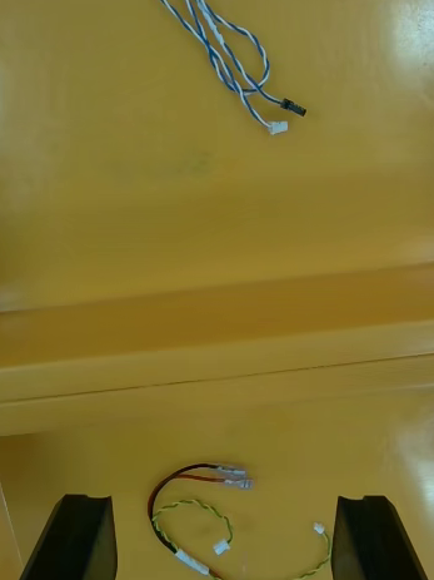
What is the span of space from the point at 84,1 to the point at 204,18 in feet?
0.181

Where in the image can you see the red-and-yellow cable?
[193, 563]

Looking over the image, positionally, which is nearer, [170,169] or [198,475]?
[170,169]

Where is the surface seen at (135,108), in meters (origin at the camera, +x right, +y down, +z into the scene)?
(-0.039, -0.087, 0.233)

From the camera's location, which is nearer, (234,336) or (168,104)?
(234,336)

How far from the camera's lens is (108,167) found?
241 millimetres

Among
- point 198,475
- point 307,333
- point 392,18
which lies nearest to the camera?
point 307,333

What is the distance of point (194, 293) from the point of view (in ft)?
0.839

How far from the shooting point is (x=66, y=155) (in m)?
0.240

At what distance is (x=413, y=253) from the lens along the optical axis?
25.1 centimetres

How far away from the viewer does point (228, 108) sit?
232 mm

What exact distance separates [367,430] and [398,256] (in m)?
0.102

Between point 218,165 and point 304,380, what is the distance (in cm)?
11.0

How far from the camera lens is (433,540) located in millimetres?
303

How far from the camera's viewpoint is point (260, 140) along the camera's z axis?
23.7 centimetres

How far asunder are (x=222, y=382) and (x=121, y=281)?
0.284ft

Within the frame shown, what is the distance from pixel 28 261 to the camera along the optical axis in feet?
0.839

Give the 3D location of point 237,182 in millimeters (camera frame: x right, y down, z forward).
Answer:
(10, -53, 242)
